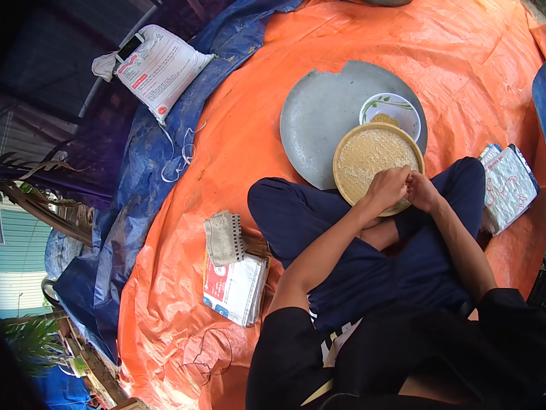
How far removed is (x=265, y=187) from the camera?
0.530m

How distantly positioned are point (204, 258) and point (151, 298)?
1.536 ft

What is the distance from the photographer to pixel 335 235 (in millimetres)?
403

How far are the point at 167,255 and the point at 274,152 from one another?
0.629m

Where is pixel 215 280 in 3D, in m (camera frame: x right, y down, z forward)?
(-0.208, 0.268, 0.696)

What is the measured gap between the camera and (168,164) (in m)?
0.866

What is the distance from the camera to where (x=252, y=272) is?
24.83 inches

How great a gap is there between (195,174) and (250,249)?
1.366 feet

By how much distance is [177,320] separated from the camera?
817mm

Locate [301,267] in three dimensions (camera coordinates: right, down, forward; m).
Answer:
(0.053, 0.121, 0.392)

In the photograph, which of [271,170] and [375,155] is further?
[271,170]

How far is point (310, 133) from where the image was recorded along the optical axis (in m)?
0.681

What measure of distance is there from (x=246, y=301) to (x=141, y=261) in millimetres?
603

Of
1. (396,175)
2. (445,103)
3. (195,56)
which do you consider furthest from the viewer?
(195,56)

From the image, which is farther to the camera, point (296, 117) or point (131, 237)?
point (131, 237)

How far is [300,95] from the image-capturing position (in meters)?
0.659

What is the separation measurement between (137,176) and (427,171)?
1.274 meters

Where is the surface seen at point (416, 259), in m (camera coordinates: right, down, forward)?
(0.300, 0.120, 0.358)

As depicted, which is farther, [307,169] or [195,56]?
[195,56]

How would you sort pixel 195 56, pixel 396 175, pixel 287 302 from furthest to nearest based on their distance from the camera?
pixel 195 56, pixel 396 175, pixel 287 302

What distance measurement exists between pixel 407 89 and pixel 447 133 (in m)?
0.207

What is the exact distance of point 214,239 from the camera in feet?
2.289

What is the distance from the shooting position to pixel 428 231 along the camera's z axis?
0.407 meters
